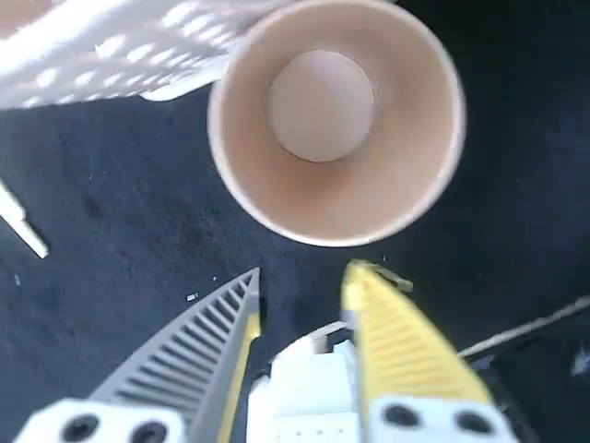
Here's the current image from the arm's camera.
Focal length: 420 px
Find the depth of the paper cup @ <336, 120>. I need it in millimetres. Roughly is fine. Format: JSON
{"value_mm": 212}

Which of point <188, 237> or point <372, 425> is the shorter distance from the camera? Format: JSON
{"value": "point <372, 425>"}

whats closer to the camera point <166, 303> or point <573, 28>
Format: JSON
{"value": "point <573, 28>"}

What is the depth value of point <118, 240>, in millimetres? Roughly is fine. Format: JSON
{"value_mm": 236}

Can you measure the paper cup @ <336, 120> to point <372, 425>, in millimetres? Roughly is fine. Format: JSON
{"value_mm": 164}

